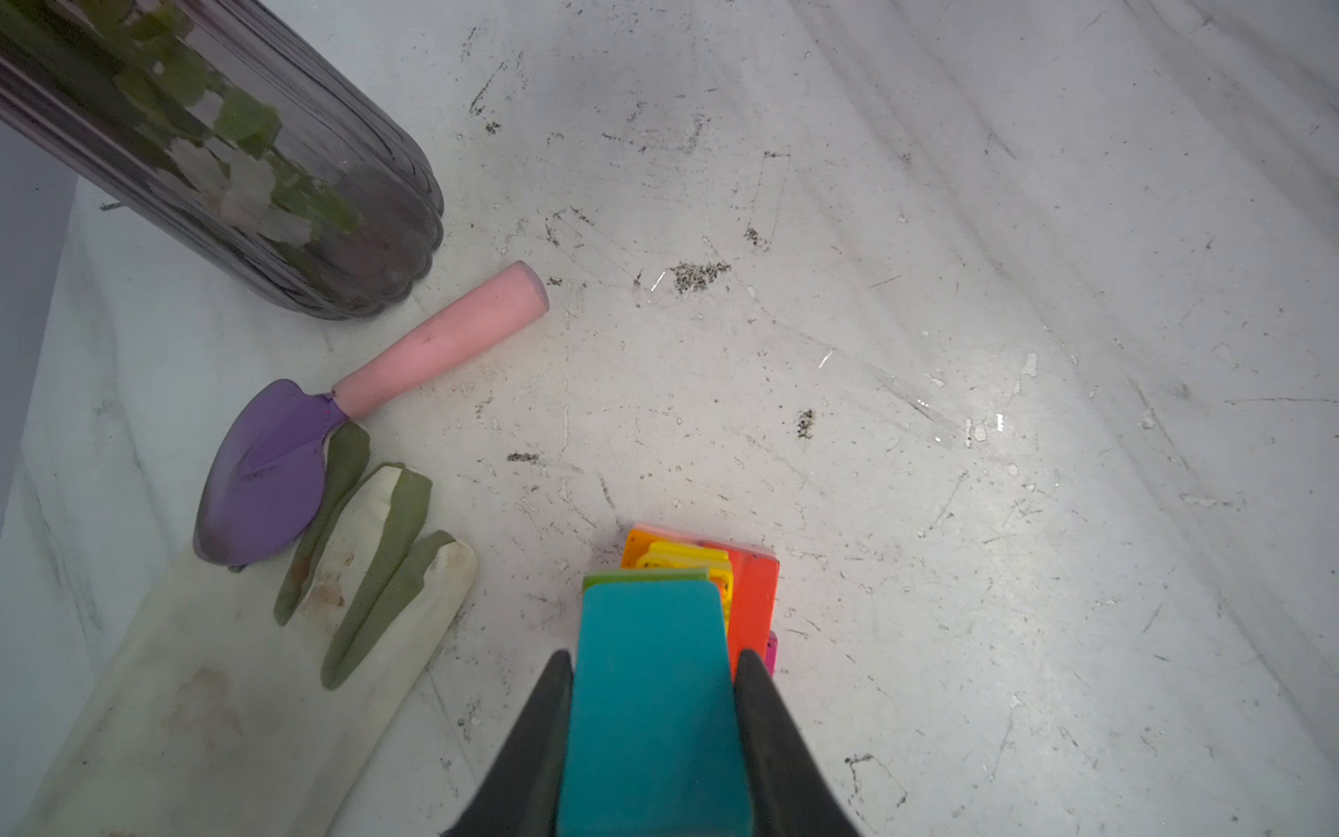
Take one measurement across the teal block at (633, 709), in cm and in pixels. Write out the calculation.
True span ≈ 2.7 cm
Edge pixels: (572, 709), (734, 709)
Apparent span = 734 − 572 = 162 px
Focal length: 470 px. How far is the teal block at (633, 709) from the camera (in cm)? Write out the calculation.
Distance from the camera = focal length × true span ÷ apparent span = 470 × 2.7 ÷ 162 = 7.8 cm
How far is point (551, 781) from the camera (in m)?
0.070
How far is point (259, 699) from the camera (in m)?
0.212
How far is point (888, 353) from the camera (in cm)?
21.2
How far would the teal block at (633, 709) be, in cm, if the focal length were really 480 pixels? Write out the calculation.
Distance from the camera = focal length × true span ÷ apparent span = 480 × 2.7 ÷ 162 = 8.0 cm
